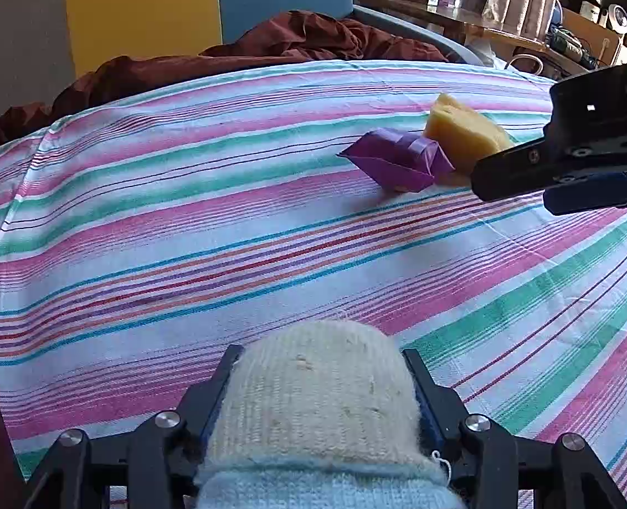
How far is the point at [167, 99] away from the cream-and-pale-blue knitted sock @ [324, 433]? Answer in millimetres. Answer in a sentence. Measured in 3D, the distance from the point at [167, 99] to the cream-and-pale-blue knitted sock @ [324, 433] is 318 millimetres.
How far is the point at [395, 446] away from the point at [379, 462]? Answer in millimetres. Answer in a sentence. Measured in 3D, the distance from the point at [395, 446] to the point at [379, 462] is 7 millimetres.
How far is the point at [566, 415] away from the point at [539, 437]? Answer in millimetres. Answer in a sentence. Measured in 3D, the distance from the point at [566, 415] to the point at [539, 437] is 20 millimetres.
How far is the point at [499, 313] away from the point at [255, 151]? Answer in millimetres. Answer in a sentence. Measured in 3D, the distance from the point at [499, 313] to the point at [255, 151] is 179 millimetres.
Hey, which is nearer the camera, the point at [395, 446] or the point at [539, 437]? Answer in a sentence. Weighing the point at [395, 446] against the point at [539, 437] for camera distance, the nearer is the point at [395, 446].
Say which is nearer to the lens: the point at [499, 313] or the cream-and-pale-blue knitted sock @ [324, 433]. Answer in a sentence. Between the point at [499, 313] and the cream-and-pale-blue knitted sock @ [324, 433], the lens is nearest to the cream-and-pale-blue knitted sock @ [324, 433].
